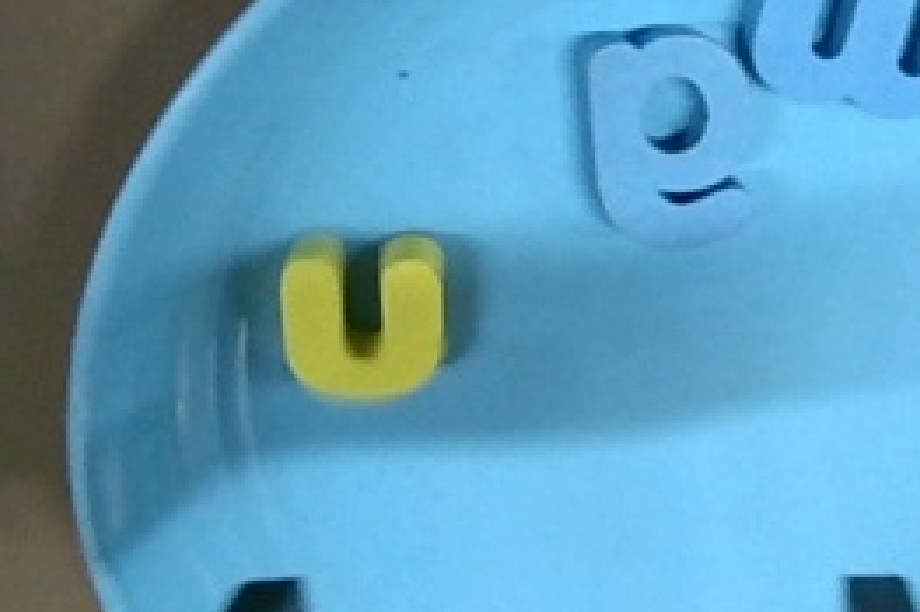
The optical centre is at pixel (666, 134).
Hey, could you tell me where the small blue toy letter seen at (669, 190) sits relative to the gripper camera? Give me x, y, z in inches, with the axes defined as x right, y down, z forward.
(0.0, 0.3, 7.9)
